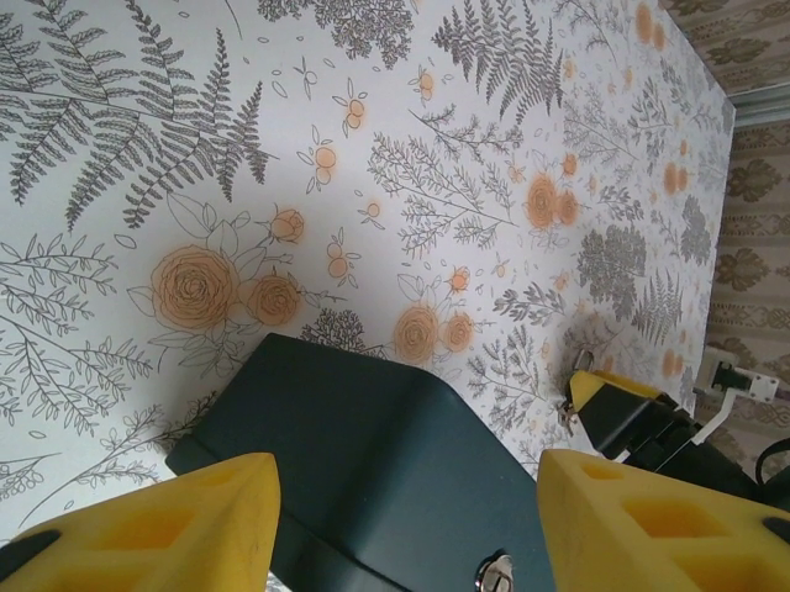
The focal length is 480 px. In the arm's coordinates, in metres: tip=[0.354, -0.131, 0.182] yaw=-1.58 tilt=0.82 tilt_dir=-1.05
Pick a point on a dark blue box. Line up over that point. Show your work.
Dark blue box: at (370, 481)
Spot straight below the gripper: (159, 356)
Gap right in the image ≈ 0.024 m
Gap up in the image ≈ -0.025 m
Image right, in the arm's axes = (cos(yaw), sin(yaw)) = (cos(-1.58), sin(-1.58)) = (-0.009, -1.000)
Image up, in the arm's axes = (-sin(yaw), cos(yaw)) = (1.000, -0.009)
Move = gap right · image right + gap up · image up = 0.024 · (-0.009, -1.000) + (-0.025) · (1.000, -0.009) = (-0.025, -0.024) m
New position = tip + move = (0.354, -0.131) + (-0.025, -0.024) = (0.329, -0.155) m
Length of the move = √((-0.025)² + (-0.024)²) = 0.035 m
Lined up already (within 0.02 m)? 0.035 ≥ 0.02, so no
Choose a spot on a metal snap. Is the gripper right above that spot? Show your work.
Metal snap: at (494, 574)
Spot straight below the gripper: (159, 356)
Gap right in the image ≈ 0.080 m
Gap up in the image ≈ -0.078 m
Image right, in the arm's axes = (cos(yaw), sin(yaw)) = (cos(-1.58), sin(-1.58)) = (-0.009, -1.000)
Image up, in the arm's axes = (-sin(yaw), cos(yaw)) = (1.000, -0.009)
Move = gap right · image right + gap up · image up = 0.080 · (-0.009, -1.000) + (-0.078) · (1.000, -0.009) = (-0.079, -0.079) m
New position = tip + move = (0.354, -0.131) + (-0.079, -0.079) = (0.275, -0.210) m
Length of the move = √((-0.079)² + (-0.079)²) = 0.112 m
Lined up (within 0.02 m)? 0.112 ≥ 0.02, so no
